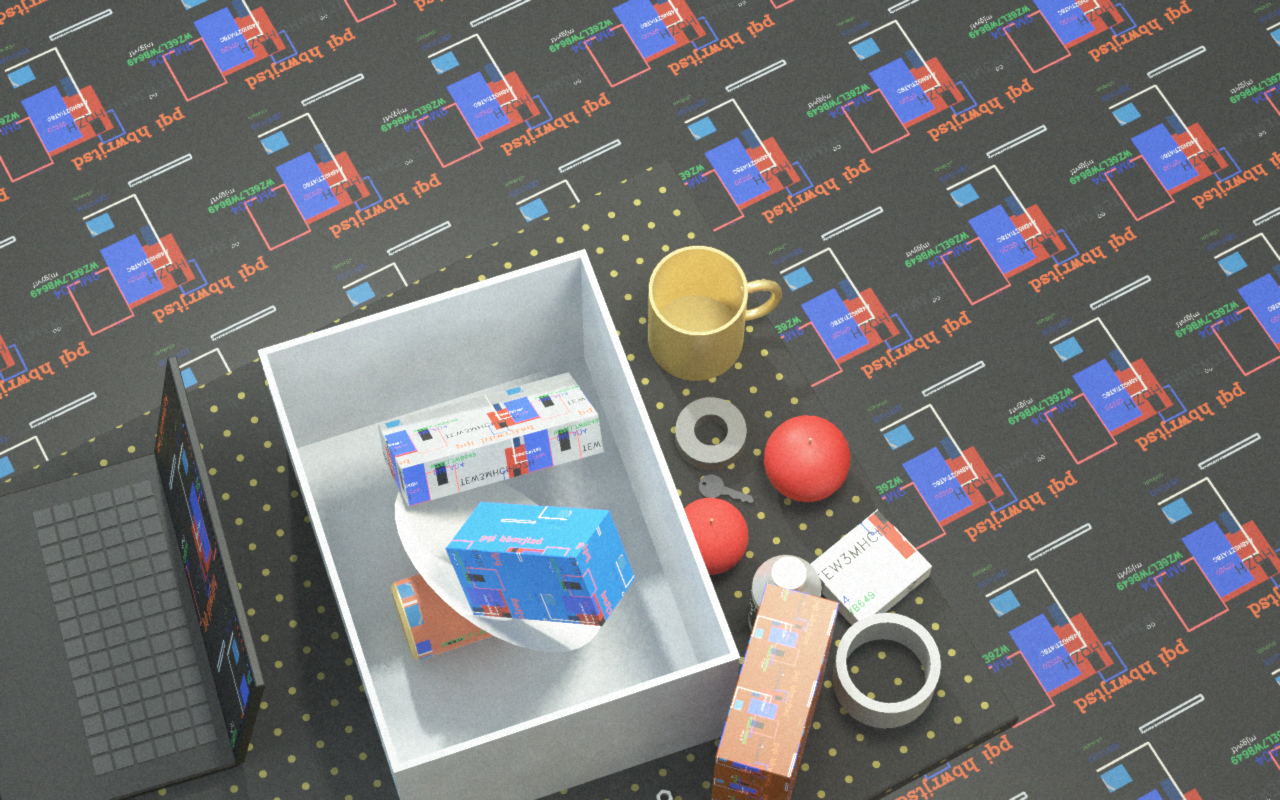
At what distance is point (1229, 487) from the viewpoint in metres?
3.559

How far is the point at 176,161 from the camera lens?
12.275 feet

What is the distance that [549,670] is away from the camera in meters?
2.502

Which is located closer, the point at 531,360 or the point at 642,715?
the point at 642,715

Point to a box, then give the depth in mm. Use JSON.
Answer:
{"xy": [775, 697], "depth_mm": 2262}

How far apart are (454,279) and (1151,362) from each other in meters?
1.292

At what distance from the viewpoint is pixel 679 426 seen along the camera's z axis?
2.581 metres

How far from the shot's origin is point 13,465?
356.3 cm

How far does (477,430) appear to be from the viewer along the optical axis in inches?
95.05

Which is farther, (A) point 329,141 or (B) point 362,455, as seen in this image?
(A) point 329,141

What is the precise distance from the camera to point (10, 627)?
250.7 centimetres

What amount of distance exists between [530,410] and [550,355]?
170mm

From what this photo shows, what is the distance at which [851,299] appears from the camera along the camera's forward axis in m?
3.663

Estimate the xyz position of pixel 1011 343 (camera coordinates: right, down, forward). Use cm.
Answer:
(49.2, -7.5, 363.9)

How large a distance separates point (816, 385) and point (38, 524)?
4.377 feet

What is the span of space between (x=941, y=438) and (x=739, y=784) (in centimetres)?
135.4

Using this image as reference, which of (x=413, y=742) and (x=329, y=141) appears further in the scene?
(x=329, y=141)

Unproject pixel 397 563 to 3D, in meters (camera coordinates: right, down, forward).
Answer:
(-0.224, 0.151, 2.543)
